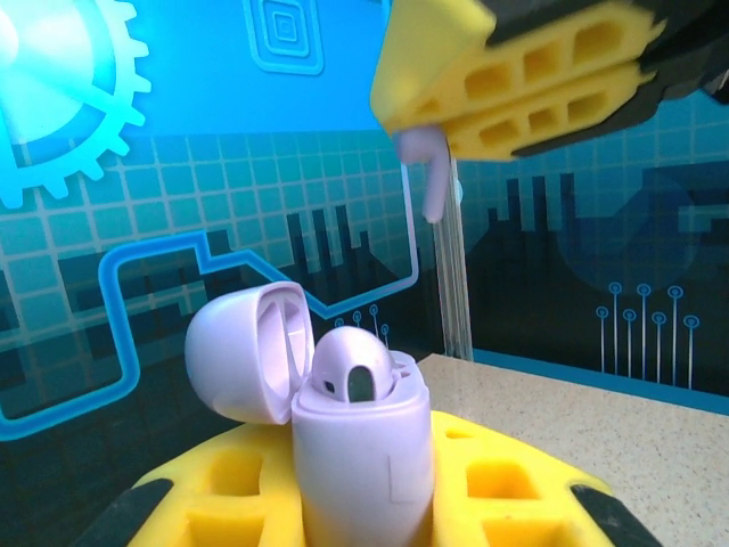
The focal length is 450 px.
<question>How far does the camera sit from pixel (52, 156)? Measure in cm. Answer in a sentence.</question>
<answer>In camera coordinates, pixel (52, 156) has a depth of 40.5 cm.</answer>
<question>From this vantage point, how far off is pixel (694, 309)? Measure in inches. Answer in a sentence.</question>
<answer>From the viewpoint of this photo, pixel (694, 309) is 22.7 in away.</answer>
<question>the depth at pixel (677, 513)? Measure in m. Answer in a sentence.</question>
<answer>Looking through the camera, pixel (677, 513) is about 0.393 m away.</answer>
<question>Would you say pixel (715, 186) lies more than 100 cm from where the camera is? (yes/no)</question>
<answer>No</answer>
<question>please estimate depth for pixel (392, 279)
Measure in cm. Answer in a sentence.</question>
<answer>Seen from the camera, pixel (392, 279) lies at a depth of 73.6 cm.</answer>
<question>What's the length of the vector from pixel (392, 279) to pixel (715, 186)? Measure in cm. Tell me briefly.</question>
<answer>Straight-line distance, pixel (392, 279) to pixel (715, 186): 44.7 cm.</answer>
